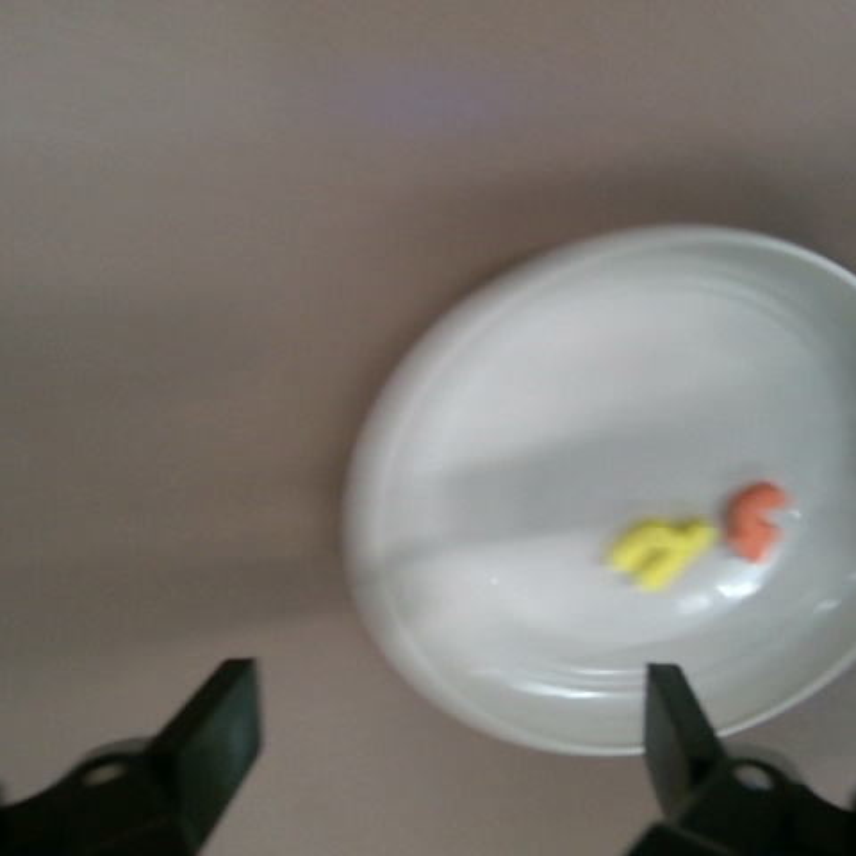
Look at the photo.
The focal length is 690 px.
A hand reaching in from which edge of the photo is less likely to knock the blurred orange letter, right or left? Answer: left
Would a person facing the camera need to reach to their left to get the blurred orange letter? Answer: yes
